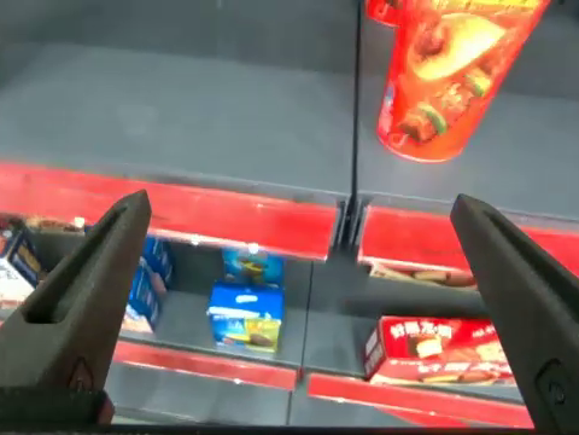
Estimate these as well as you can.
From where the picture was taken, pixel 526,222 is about 10in away.
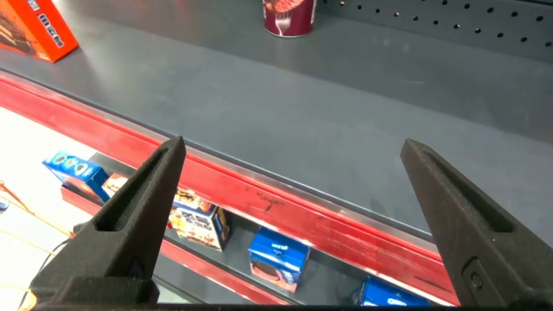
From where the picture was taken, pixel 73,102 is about 12in away.
